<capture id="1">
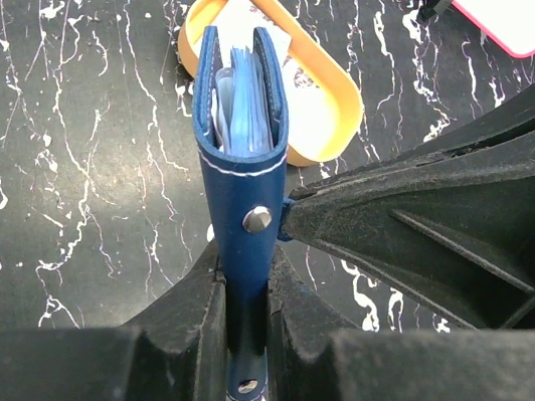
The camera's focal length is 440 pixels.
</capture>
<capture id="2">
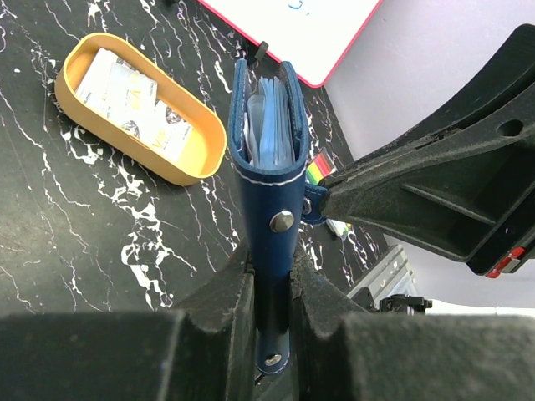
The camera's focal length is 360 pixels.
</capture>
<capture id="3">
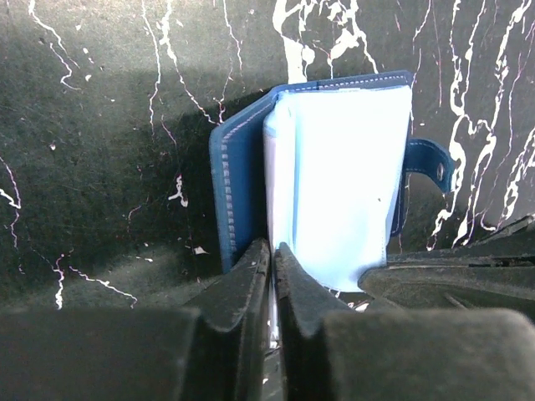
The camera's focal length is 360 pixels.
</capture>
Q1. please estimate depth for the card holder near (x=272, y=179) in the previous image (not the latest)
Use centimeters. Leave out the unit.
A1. 8.4

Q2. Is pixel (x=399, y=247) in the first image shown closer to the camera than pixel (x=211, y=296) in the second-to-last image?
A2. no

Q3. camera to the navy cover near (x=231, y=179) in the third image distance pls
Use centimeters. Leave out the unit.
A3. 12.8

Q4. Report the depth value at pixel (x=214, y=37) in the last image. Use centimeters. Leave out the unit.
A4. 15.3

